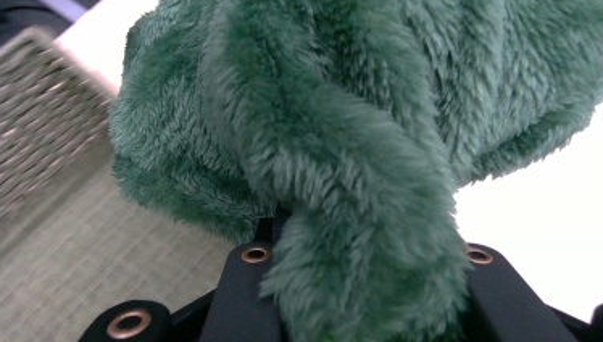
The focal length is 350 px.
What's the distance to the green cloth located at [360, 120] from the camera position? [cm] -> 7.1
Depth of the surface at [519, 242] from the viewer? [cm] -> 28.6
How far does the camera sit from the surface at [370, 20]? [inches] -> 2.8
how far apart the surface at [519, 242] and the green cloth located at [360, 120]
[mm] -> 286
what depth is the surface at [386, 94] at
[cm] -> 7.1
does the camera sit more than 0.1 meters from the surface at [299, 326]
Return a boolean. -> false
